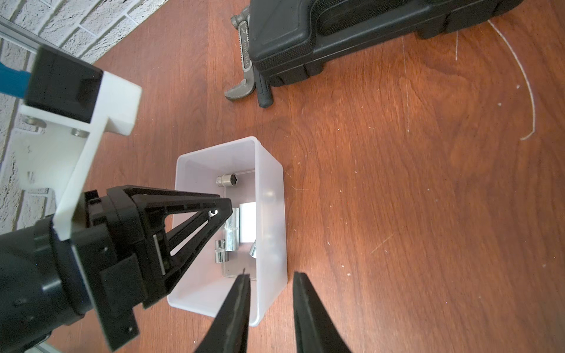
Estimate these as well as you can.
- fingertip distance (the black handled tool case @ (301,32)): 20 centimetres
